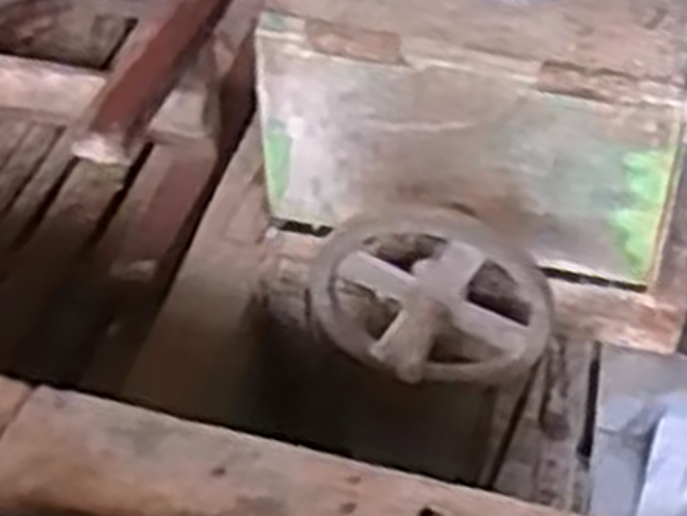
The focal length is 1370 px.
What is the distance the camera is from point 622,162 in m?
1.089

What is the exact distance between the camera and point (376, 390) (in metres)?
1.283

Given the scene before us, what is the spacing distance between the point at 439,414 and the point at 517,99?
35.2 cm

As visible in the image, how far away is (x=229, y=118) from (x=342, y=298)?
391mm

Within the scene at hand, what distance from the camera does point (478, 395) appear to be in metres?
1.274

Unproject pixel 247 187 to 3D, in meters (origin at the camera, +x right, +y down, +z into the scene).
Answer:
(-0.087, -0.066, 1.286)

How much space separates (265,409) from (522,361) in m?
0.265

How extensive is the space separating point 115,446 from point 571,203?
17.43 inches

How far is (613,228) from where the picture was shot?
1143mm

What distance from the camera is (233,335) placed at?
1273 millimetres

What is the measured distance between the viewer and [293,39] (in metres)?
1.102

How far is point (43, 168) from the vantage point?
63.69 inches

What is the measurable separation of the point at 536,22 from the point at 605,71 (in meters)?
0.073

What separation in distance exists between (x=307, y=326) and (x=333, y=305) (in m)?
0.111

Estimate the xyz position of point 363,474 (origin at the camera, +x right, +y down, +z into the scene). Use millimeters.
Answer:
(14, 134, 871)

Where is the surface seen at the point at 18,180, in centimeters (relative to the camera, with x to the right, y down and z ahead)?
(-36.6, -9.0, 161.6)

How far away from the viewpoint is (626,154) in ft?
3.547

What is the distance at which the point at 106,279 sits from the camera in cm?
147.4
